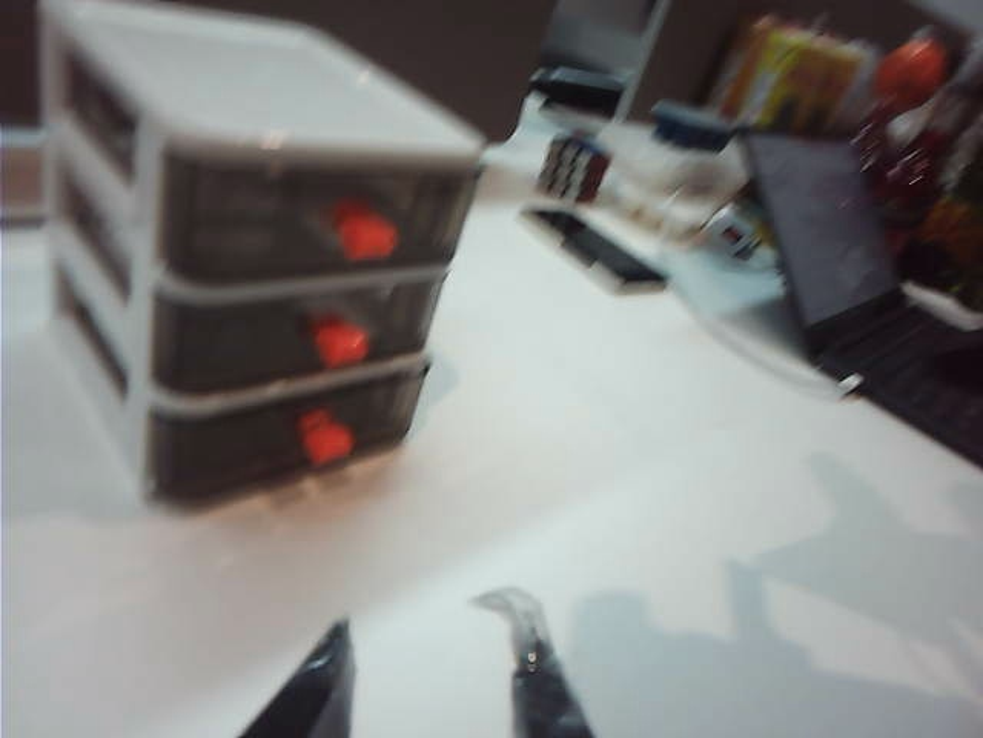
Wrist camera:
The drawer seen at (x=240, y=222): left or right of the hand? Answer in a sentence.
The side of the gripper that the drawer seen at (x=240, y=222) is on is the left.
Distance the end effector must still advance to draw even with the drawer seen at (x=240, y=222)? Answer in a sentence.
The axial distance from the jaws to the drawer seen at (x=240, y=222) is 177 millimeters.
